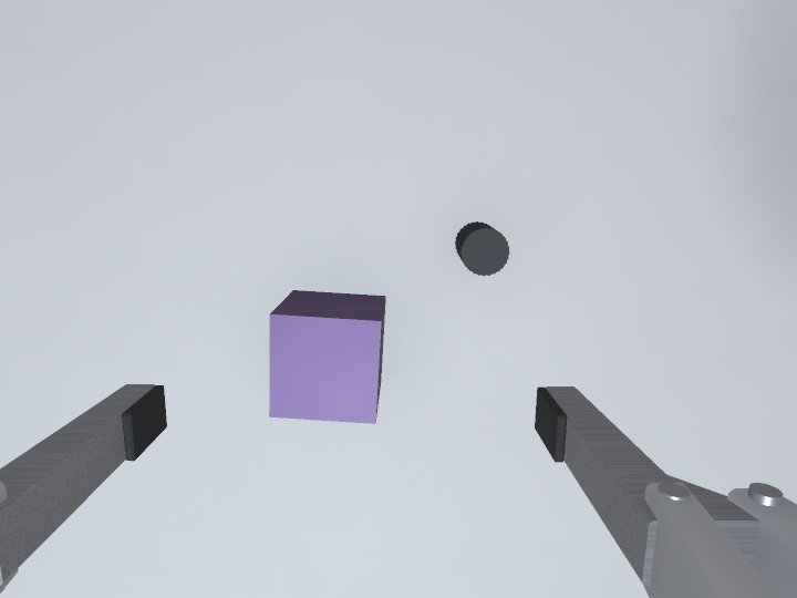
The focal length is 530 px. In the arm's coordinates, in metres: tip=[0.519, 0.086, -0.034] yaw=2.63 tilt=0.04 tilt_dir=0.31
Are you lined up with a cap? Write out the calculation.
Cap: at (482, 248)
Spot straight below the gripper: (368, 336)
Offset right in the picture ≈ 0.043 m
Offset up in the picture ≈ 0.031 m
Picture right, in the arm's axes = (cos(yaw), sin(yaw)) = (cos(2.63), sin(2.63)) = (-0.872, 0.490)
Picture up, in the arm's axes = (-sin(yaw), cos(yaw)) = (-0.490, -0.872)
Move = offset right × picture right + offset up × picture up = 0.043 × (-0.872, 0.490) + 0.031 × (-0.490, -0.872) = (-0.053, -0.006) m
Goal = tip + move = (0.519, 0.086) + (-0.053, -0.006) = (0.466, 0.080) m
Length of the move = √((-0.053)² + (-0.006)²) = 0.053 m
Lined up (within 0.02 m)? 0.053 ≥ 0.02, so no
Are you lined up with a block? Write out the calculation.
Block: at (327, 357)
Spot straight below the gripper: (368, 336)
Offset right in the picture ≈ -0.016 m
Offset up in the picture ≈ -0.009 m
Picture right, in the arm's axes = (cos(yaw), sin(yaw)) = (cos(2.63), sin(2.63)) = (-0.872, 0.490)
Picture up, in the arm's axes = (-sin(yaw), cos(yaw)) = (-0.490, -0.872)
Move = offset right × picture right + offset up × picture up = -0.016 × (-0.872, 0.490) + (-0.009) × (-0.490, -0.872) = (0.018, 0.000) m
Goal = tip + move = (0.519, 0.086) + (0.018, 0.000) = (0.537, 0.086) m
Length of the move = √(0.018² + 0.000²) = 0.018 m
Lined up (within 0.02 m)? 0.018 < 0.02, so yes
